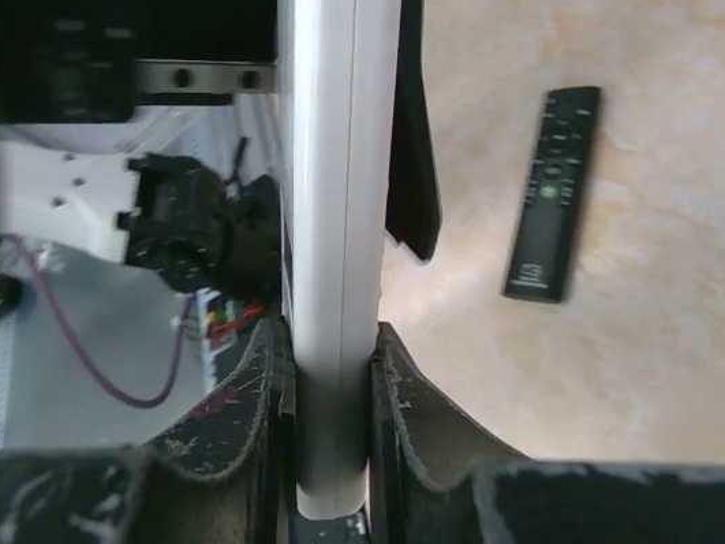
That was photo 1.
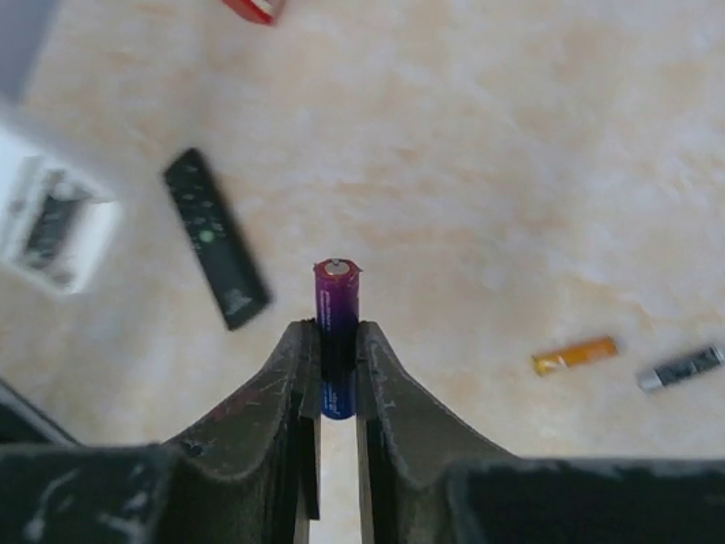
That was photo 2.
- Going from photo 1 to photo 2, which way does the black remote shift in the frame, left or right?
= left
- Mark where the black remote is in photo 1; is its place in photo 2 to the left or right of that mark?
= left
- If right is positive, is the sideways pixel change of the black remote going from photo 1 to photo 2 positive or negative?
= negative
